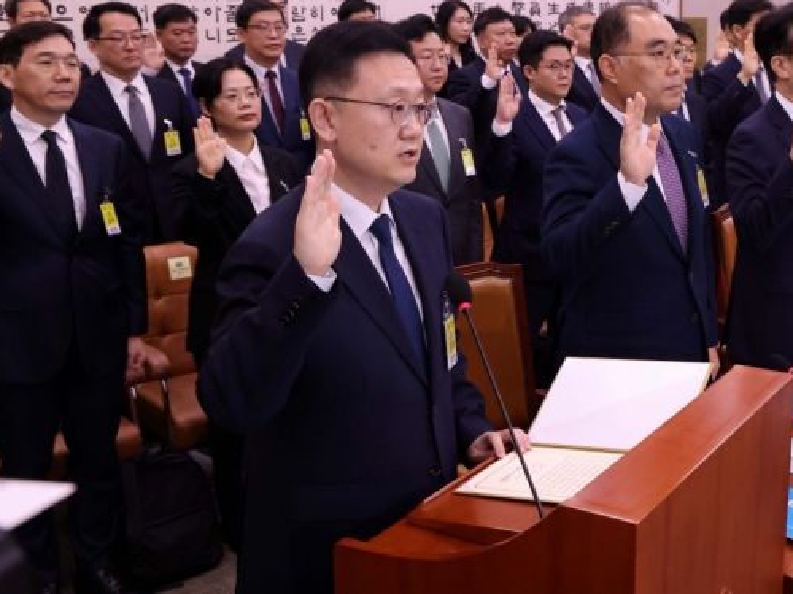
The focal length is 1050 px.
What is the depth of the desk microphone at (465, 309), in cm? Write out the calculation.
Edges: (457, 271), (538, 515)
Actual span parallel to the image plane ~ 39.2 cm
Span in pixels = sqrt((538 - 457)**2 + (515 - 271)**2) = 257 px
Depth = focal length * actual span / span in pixels = 1050 * 39.2 / 257 = 160.2 cm
